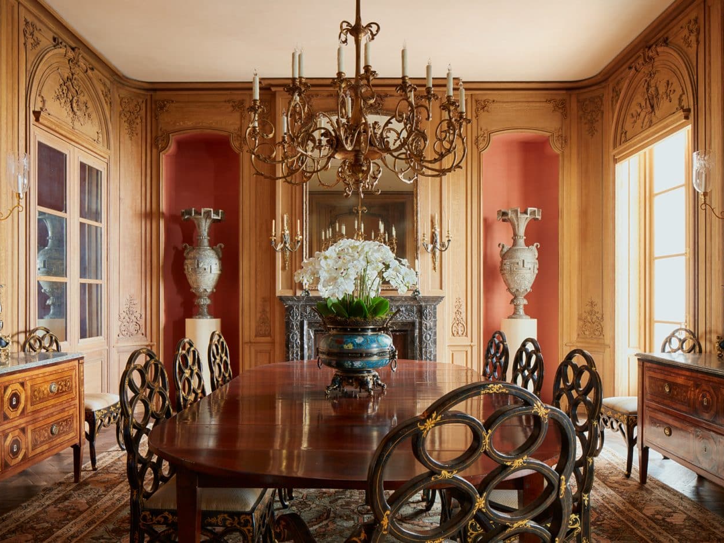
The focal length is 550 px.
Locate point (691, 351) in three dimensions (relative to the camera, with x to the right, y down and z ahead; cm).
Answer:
(213, 51, 352)

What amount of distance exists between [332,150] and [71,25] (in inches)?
121

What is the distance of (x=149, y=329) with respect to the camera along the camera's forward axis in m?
5.47

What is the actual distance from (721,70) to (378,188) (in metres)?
2.77

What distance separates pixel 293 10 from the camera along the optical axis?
402 cm

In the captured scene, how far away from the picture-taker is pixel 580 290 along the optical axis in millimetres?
5331

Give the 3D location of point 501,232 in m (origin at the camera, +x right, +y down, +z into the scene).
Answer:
(1.47, -0.41, 5.74)

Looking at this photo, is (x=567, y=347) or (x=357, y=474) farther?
(x=567, y=347)

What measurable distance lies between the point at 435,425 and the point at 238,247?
4865 millimetres

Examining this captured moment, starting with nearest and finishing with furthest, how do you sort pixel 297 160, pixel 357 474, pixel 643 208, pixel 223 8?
pixel 357 474 → pixel 297 160 → pixel 223 8 → pixel 643 208

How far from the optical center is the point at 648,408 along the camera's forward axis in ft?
10.3

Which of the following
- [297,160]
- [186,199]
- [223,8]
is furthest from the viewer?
[186,199]

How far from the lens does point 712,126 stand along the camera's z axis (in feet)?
11.7

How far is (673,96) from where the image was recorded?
13.4ft

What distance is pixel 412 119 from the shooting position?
8.49 ft

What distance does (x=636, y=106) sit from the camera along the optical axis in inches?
183

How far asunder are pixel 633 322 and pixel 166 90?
502 centimetres

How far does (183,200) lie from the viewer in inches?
228

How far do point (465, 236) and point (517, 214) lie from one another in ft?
1.85

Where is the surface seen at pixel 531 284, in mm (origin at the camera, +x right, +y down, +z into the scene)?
(1628, 129, 5259)

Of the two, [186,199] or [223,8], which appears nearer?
[223,8]

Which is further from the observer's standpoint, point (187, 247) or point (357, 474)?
point (187, 247)

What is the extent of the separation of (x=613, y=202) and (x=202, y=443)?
14.9ft
